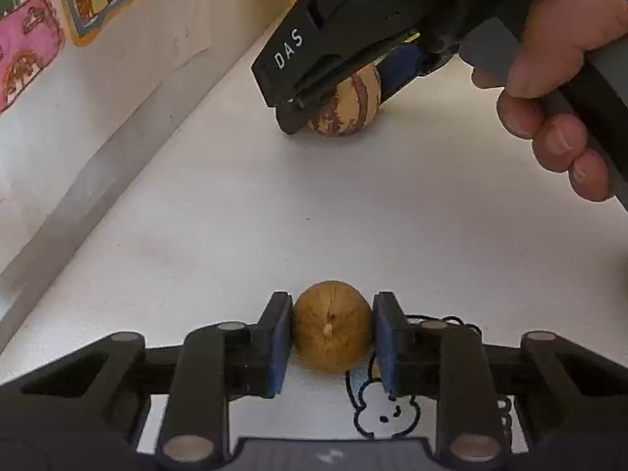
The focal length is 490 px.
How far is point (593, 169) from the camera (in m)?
0.137
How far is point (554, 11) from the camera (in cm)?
11.6
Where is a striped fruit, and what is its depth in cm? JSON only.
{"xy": [351, 107], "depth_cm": 24.1}
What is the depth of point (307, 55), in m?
0.157
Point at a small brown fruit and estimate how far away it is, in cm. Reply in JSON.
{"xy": [332, 334], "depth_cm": 13.7}
